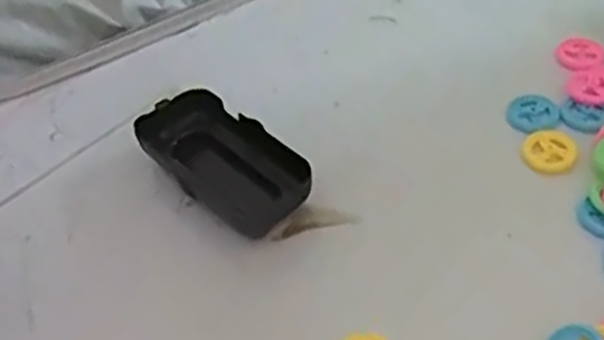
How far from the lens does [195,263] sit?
406 mm

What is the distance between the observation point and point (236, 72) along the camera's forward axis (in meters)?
0.486

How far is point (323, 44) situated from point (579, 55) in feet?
0.551

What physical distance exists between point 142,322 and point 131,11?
1.318 ft

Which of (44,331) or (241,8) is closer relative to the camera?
(44,331)

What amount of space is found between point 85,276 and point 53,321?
2.9 centimetres

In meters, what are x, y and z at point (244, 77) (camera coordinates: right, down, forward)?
(-0.036, -0.059, 0.480)

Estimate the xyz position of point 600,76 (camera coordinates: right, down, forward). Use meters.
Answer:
(0.181, -0.057, 0.449)

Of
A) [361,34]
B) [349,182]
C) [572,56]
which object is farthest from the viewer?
[361,34]

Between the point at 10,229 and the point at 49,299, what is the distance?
56 millimetres

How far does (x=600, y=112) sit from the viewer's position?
0.436m

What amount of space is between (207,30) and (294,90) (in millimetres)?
95

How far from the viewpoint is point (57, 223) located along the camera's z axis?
43.1cm

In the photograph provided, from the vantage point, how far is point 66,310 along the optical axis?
1.285 feet

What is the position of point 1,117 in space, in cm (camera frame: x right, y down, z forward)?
(-19.0, -3.3, 48.8)

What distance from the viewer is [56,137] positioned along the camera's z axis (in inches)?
18.76

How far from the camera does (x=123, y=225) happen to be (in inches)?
16.90

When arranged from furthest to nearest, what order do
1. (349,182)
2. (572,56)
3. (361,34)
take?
(361,34) → (572,56) → (349,182)

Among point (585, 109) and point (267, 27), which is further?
point (267, 27)

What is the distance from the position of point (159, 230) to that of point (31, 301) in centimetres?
7.3

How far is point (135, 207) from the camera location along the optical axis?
0.436 m

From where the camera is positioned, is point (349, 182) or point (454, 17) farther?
point (454, 17)

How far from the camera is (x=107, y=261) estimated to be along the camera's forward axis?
410 millimetres
